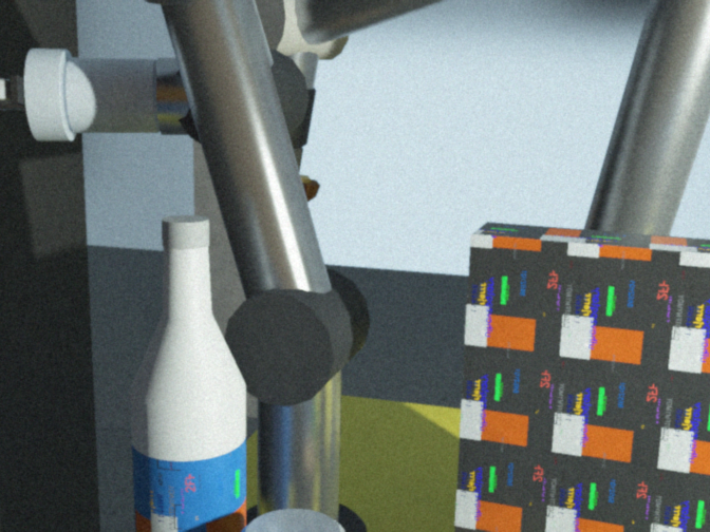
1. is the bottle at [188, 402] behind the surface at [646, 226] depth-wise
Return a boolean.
false
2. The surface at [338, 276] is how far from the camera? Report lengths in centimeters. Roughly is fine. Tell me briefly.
Close to 68 cm.
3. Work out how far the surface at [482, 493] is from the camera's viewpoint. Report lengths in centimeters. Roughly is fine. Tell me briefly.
Approximately 59 cm.
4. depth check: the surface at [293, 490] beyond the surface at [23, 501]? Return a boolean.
false
